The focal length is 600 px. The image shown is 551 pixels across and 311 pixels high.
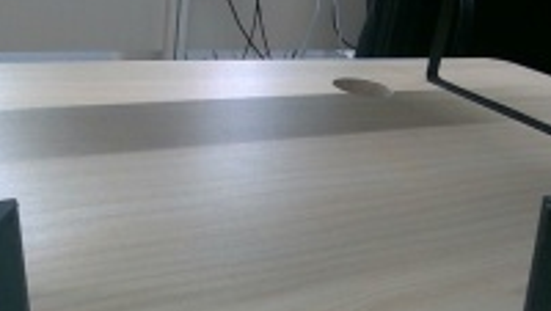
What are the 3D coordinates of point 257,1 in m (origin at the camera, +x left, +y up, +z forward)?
(0.053, 0.425, 1.675)

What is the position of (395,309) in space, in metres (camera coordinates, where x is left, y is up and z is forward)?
(-0.049, -0.063, 0.247)

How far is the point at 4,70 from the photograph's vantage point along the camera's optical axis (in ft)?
1.496

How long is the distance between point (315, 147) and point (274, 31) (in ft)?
4.540

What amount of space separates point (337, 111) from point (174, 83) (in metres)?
0.135

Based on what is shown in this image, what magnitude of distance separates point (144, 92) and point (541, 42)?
1014mm

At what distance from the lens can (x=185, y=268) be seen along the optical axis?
0.249 m

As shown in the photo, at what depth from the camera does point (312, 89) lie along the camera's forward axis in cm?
53.8

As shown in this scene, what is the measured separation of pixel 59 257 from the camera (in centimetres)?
24.0

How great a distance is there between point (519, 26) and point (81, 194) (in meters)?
1.187

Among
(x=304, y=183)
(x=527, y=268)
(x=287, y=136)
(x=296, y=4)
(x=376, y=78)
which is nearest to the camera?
(x=527, y=268)

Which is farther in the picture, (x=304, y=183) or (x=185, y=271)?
(x=304, y=183)

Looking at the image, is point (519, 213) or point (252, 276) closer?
point (252, 276)

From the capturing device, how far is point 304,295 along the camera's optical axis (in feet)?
0.806

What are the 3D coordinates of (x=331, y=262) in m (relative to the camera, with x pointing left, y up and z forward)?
(-0.025, -0.049, 0.274)

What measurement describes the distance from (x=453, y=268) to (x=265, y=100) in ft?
0.798

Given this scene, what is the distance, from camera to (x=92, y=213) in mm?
277

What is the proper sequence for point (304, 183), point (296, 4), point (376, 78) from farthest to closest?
point (296, 4)
point (376, 78)
point (304, 183)

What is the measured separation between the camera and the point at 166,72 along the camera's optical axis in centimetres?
51.7

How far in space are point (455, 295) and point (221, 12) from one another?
1460mm

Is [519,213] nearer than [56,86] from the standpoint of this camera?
Yes

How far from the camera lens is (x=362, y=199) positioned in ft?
1.121

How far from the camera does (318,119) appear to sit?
462mm
